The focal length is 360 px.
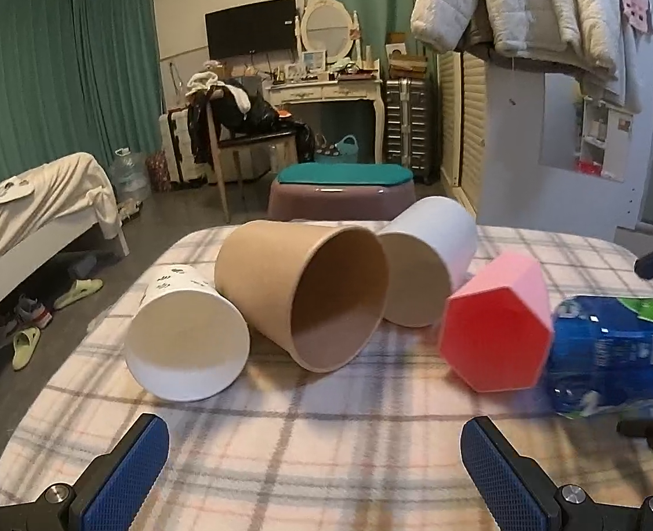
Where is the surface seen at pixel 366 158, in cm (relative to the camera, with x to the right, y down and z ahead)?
(28.5, -76.4, 244.2)

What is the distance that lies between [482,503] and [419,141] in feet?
7.59

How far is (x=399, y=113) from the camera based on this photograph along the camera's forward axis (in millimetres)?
2093

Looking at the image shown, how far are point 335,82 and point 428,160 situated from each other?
787 mm

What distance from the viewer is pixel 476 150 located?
1403 millimetres

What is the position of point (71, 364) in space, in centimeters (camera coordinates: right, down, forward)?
(-20.5, 7.2, 22.4)

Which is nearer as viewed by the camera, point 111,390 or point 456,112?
point 111,390

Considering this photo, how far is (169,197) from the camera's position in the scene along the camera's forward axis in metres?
2.55

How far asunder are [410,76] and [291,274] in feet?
7.50

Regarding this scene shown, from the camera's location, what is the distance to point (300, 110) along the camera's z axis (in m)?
2.39

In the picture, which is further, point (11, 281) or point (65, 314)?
point (65, 314)

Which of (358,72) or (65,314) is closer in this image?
(65,314)

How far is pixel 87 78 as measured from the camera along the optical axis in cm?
266.6

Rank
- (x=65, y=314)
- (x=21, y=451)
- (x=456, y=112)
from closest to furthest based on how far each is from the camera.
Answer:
(x=21, y=451)
(x=65, y=314)
(x=456, y=112)

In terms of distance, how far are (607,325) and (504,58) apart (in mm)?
1006

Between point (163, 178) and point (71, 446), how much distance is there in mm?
2936

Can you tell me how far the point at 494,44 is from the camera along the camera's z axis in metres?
0.78

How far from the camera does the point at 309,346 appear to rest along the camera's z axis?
0.741 feet

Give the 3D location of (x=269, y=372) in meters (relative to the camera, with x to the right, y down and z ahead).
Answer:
(-0.036, 0.067, 0.215)

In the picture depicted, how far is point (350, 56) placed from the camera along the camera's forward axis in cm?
228.6

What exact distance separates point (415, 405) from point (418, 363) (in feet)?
0.11

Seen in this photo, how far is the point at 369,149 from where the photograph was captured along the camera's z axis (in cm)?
240.4

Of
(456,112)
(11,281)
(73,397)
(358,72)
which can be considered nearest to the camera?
(73,397)
